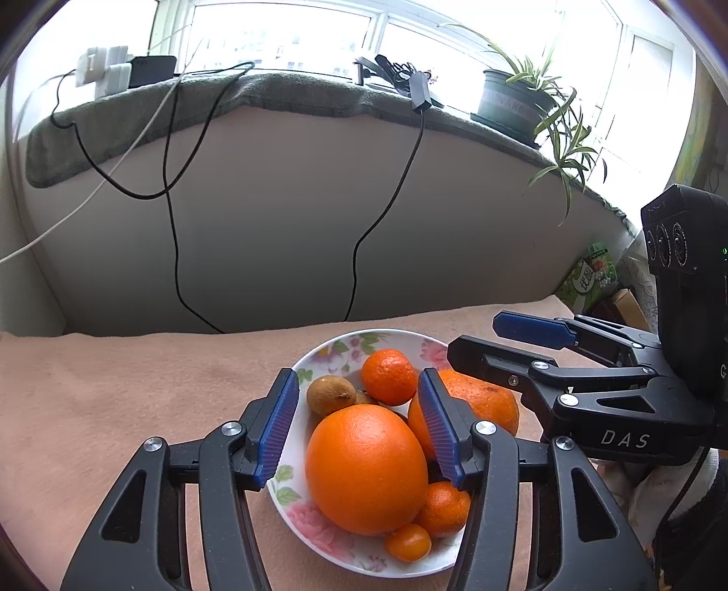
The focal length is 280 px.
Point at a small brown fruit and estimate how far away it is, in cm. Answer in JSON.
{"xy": [330, 394], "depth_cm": 15.8}
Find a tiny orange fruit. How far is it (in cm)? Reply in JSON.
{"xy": [387, 372], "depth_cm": 17.1}
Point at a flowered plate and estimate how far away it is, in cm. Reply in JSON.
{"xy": [342, 356], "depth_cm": 19.7}
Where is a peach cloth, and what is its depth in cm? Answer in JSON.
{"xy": [132, 386], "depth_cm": 15.4}
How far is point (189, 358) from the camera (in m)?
0.188
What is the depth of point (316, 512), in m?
0.121
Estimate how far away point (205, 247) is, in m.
0.287
